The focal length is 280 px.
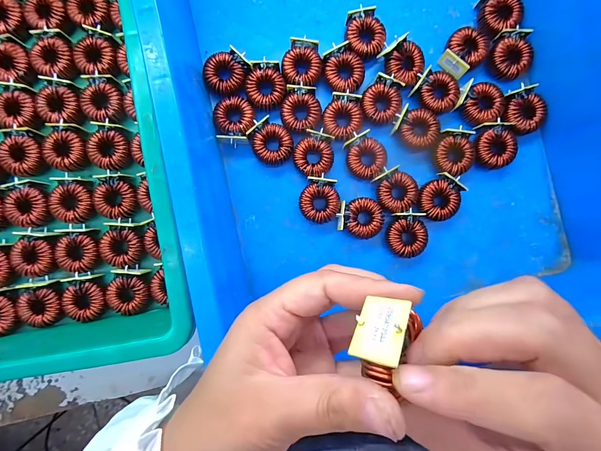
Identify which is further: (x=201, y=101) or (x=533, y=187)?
(x=533, y=187)

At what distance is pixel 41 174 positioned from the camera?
253 millimetres

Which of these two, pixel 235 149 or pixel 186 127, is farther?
pixel 235 149

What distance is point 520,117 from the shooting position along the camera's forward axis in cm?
24.4

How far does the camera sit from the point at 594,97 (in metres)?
0.208

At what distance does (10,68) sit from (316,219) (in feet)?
0.976

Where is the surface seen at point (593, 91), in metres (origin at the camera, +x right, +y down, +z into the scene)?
(0.225, -0.103, 0.208)

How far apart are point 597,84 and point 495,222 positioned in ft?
0.407

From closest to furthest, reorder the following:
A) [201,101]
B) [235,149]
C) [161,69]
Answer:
[161,69], [201,101], [235,149]

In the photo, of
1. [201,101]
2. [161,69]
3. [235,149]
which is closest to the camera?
[161,69]

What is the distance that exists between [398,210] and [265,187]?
0.403ft

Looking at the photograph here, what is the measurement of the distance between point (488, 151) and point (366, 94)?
120 mm

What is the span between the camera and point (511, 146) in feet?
0.804

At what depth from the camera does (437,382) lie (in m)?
0.093

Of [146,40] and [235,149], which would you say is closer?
[146,40]

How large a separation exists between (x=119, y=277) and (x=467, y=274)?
314 millimetres

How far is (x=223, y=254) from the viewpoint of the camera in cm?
20.2

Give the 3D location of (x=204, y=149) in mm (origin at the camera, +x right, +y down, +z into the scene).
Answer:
(-71, -56, 205)

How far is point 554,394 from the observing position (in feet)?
0.265

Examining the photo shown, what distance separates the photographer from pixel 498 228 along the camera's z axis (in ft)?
0.857

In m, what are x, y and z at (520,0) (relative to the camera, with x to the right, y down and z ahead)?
(0.198, -0.202, 0.243)

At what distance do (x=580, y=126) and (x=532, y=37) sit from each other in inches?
3.64

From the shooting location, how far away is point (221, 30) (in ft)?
0.855
